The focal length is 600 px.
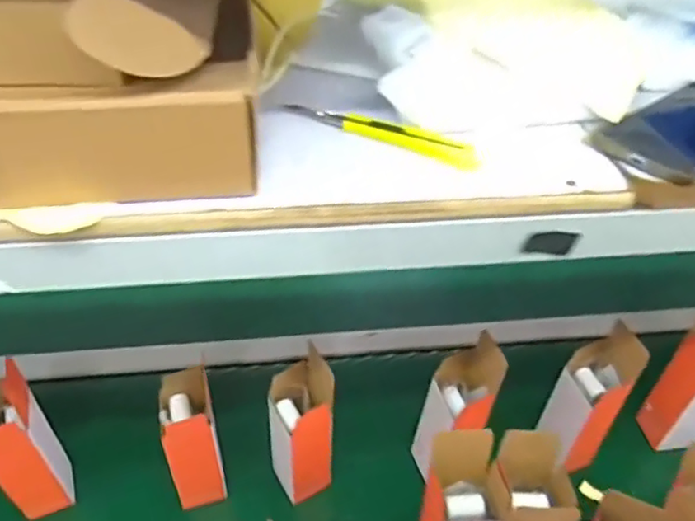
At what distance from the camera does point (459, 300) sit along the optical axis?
1.314 meters

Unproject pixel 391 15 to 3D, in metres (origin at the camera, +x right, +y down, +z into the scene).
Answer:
(0.033, -0.187, 0.459)

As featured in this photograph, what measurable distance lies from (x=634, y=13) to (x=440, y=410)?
467 mm

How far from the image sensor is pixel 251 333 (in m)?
1.435

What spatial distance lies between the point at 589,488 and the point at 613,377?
0.184 m

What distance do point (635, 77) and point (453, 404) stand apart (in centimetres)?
40.7

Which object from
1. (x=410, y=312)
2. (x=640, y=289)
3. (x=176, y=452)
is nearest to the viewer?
(x=176, y=452)

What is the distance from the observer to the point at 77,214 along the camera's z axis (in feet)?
1.170

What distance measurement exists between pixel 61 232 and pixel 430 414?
1.720 feet

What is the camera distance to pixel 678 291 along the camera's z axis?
43.17 inches

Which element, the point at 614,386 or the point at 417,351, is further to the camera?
the point at 417,351

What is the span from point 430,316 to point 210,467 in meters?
0.718

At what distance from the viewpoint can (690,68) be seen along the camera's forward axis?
539 mm

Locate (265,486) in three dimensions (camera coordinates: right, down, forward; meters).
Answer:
(-0.126, 0.350, 0.930)

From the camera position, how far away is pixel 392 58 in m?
0.475

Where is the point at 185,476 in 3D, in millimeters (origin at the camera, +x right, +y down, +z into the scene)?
(-191, 254, 708)

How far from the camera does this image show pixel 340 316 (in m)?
1.383

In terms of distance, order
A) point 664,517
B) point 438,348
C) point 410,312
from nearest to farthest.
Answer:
point 664,517, point 438,348, point 410,312

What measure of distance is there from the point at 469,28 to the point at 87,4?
0.939ft

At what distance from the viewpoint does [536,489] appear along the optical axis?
64.6 cm

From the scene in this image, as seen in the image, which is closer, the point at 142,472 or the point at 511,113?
the point at 511,113

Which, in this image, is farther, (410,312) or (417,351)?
(410,312)

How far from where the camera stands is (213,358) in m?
0.962
